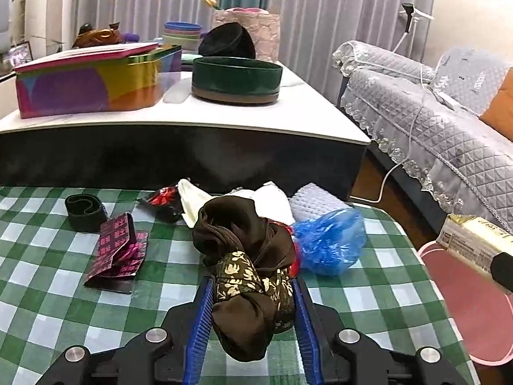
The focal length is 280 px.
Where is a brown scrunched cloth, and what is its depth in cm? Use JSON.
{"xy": [250, 251], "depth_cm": 11.4}
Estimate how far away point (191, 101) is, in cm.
37.0
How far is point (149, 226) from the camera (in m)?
0.299
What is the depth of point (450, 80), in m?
1.296
